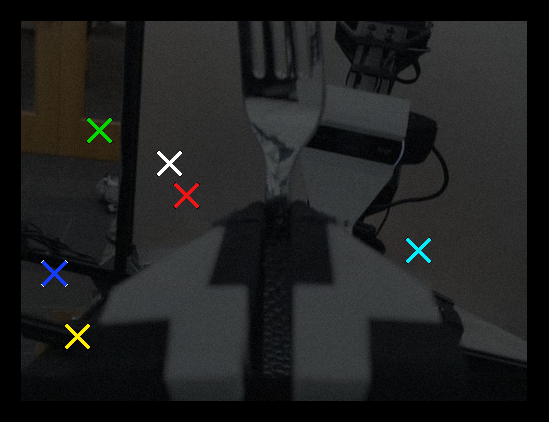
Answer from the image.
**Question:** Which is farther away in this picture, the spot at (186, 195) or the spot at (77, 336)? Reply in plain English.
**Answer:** The spot at (186, 195), by depth.

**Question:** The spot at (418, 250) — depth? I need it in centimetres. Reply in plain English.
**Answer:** It's 86.4 centimeters away.

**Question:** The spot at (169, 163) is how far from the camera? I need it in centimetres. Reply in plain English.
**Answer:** The depth is 76.3 centimeters.

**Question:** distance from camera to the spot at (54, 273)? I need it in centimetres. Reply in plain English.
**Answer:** Somewhere near 218.7 centimeters.

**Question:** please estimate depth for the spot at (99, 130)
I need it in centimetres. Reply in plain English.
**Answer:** I'd say 366.3 centimeters.

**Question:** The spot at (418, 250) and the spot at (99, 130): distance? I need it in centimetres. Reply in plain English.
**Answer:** Roughly 325.1 centimeters.

